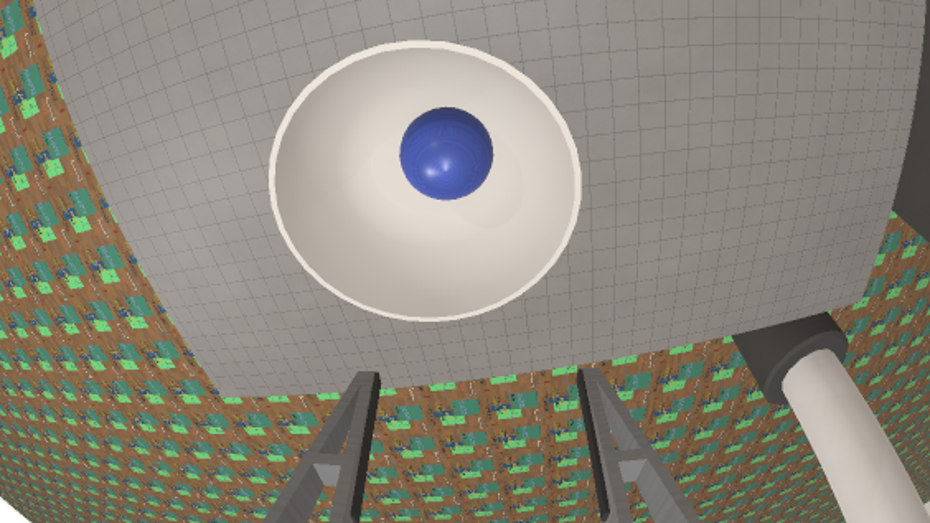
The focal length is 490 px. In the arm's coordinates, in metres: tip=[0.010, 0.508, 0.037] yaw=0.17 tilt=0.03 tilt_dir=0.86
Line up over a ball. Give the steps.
Ball: at (446, 154)
Where the gripper would land: (469, 175)
Gap right in the image ≈ -0.009 m
Gap up in the image ≈ 0.011 m
Image right, in the arm's axes = (cos(yaw), sin(yaw)) = (cos(0.17), sin(0.17)) = (0.986, 0.169)
Image up, in the arm's axes = (-sin(yaw), cos(yaw)) = (-0.169, 0.986)
Move = gap right × image right + gap up × image up = -0.009 × (0.986, 0.169) + 0.011 × (-0.169, 0.986) = (-0.011, 0.009) m
New position = tip + move = (0.010, 0.508) + (-0.011, 0.009) = (-0.001, 0.517) m
Distance to move = √((-0.011)² + 0.009²) = 0.014 m
Lined up to begin with (within 0.02 m)? 0.014 < 0.02, so yes
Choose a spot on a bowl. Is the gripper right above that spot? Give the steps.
Bowl: at (401, 230)
Where the gripper would land: (469, 175)
Gap right in the image ≈ -0.037 m
Gap up in the image ≈ -0.050 m
Image right, in the arm's axes = (cos(yaw), sin(yaw)) = (cos(0.17), sin(0.17)) = (0.986, 0.169)
Image up, in the arm's axes = (-sin(yaw), cos(yaw)) = (-0.169, 0.986)
Move = gap right × image right + gap up × image up = -0.037 × (0.986, 0.169) + (-0.050) × (-0.169, 0.986) = (-0.028, -0.056) m
New position = tip + move = (0.010, 0.508) + (-0.028, -0.056) = (-0.018, 0.452) m
Distance to move = √((-0.028)² + (-0.056)²) = 0.063 m
Lined up (within 0.02 m)? 0.063 ≥ 0.02, so no
